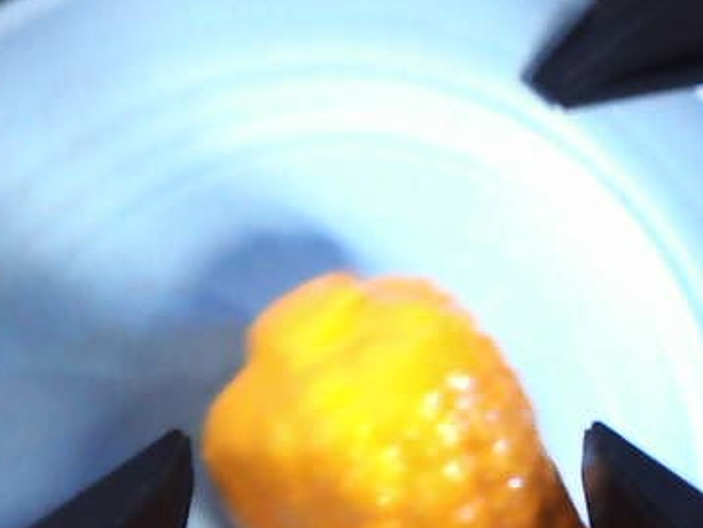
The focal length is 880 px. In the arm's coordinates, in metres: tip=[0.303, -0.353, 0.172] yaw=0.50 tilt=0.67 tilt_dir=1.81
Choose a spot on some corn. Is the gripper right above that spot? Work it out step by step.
Corn: at (415, 511)
Where the gripper would land: (397, 451)
Gap right in the image ≈ 0.000 m
Gap up in the image ≈ -0.008 m
Image right, in the arm's axes = (cos(yaw), sin(yaw)) = (cos(0.50), sin(0.50)) = (0.878, 0.479)
Image up, in the arm's axes = (-sin(yaw), cos(yaw)) = (-0.479, 0.878)
Move = gap right × image right + gap up × image up = 0.000 × (0.878, 0.479) + (-0.008) × (-0.479, 0.878) = (0.004, -0.007) m
New position = tip + move = (0.303, -0.353) + (0.004, -0.007) = (0.307, -0.360) m
Distance to move = √(0.004² + (-0.007)²) = 0.008 m
Lined up (within 0.02 m)? 0.008 < 0.02, so yes
